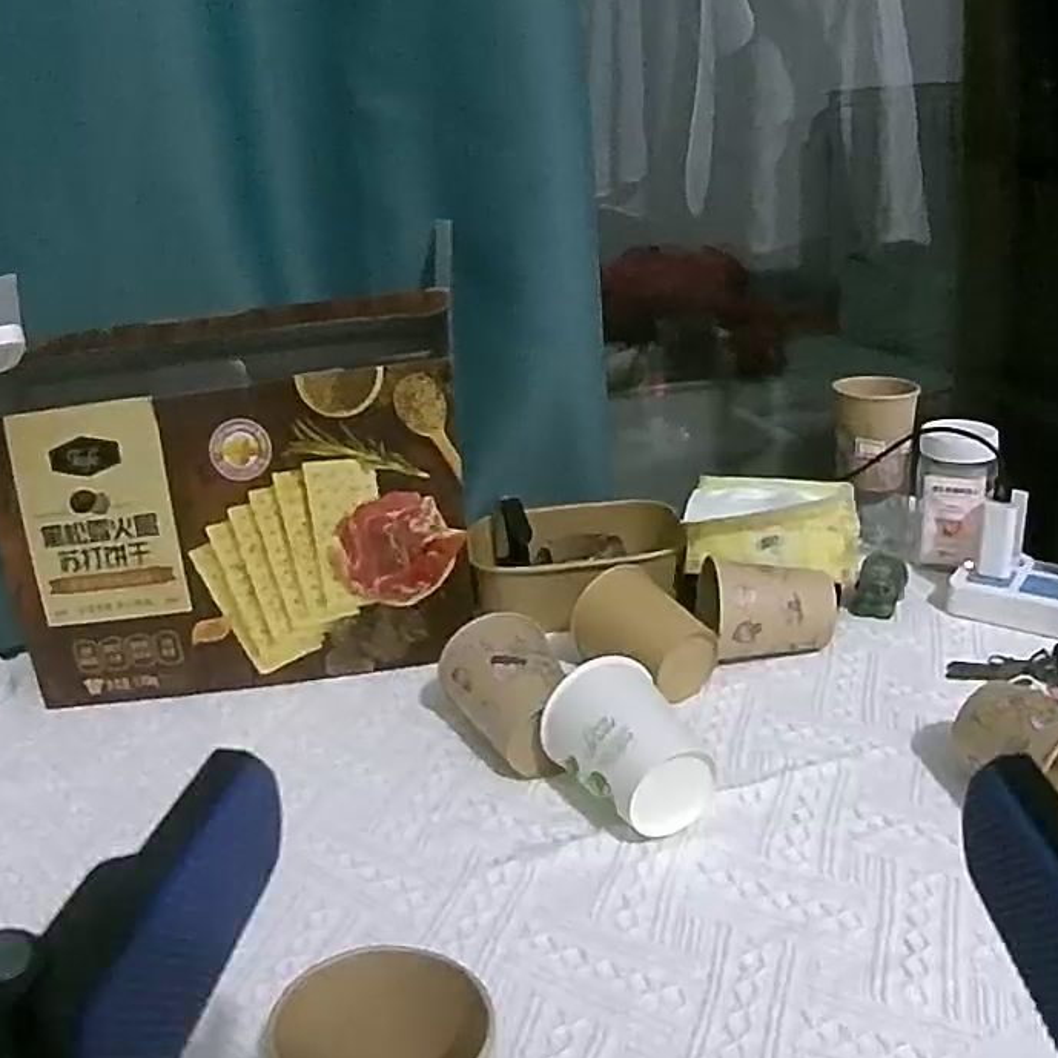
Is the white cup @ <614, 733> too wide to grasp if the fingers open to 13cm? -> nope
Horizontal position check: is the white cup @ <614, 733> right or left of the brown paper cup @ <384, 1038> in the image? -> right
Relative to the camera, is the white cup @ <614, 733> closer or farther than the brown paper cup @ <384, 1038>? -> farther
